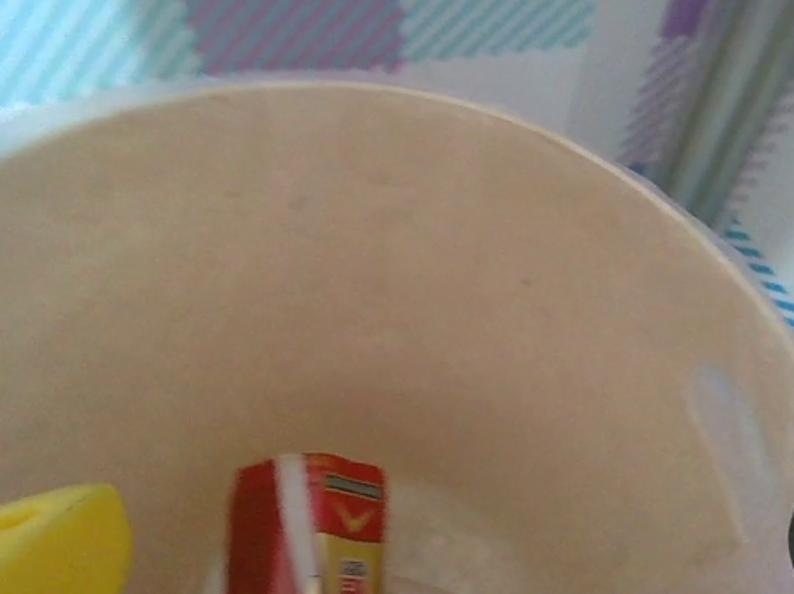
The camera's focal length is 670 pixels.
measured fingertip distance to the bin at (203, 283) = 20 cm
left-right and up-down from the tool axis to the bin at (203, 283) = 10 cm left and 5 cm down
